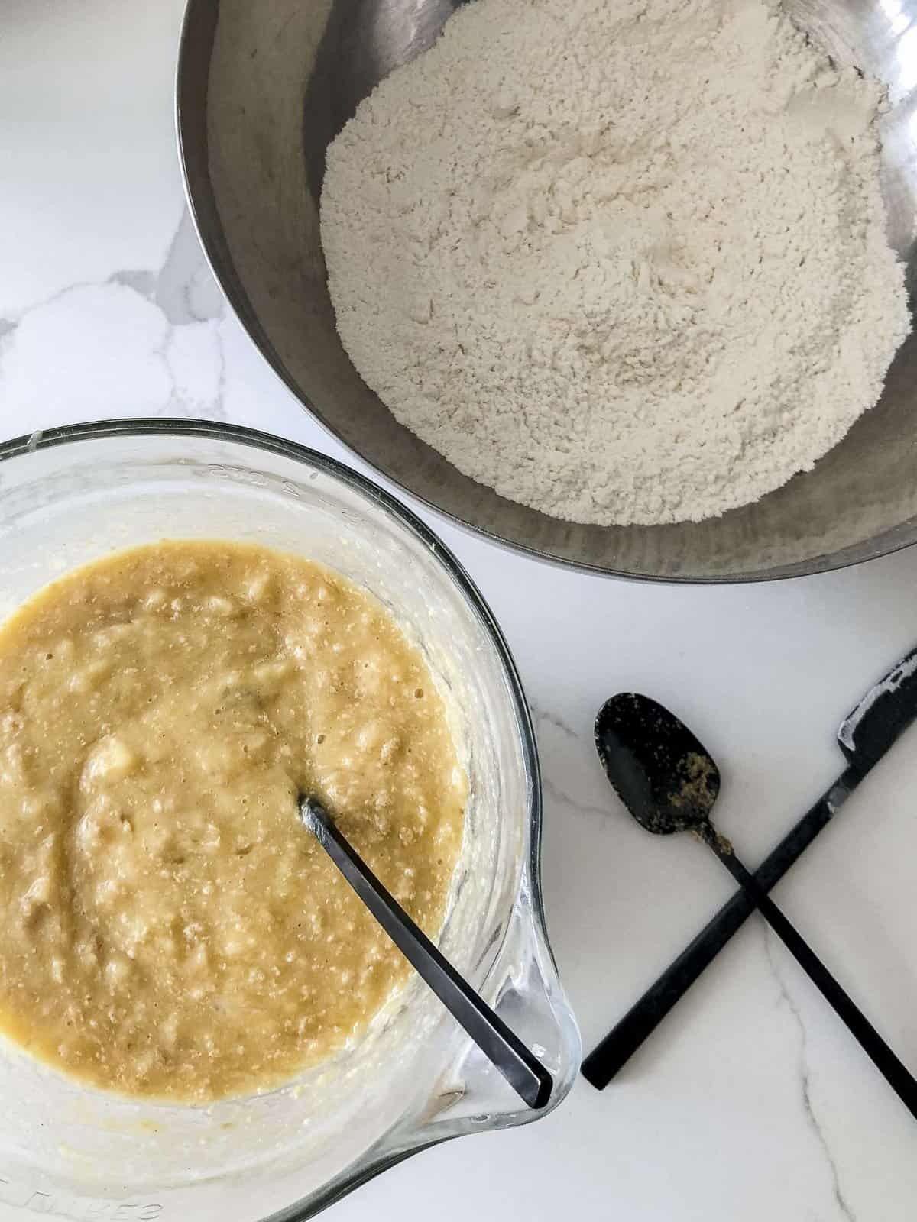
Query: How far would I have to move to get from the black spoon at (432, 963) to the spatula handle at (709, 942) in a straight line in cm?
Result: 14.3 cm.
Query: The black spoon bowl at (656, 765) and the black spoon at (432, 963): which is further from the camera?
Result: The black spoon bowl.
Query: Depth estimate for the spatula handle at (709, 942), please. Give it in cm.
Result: 57.6 cm.
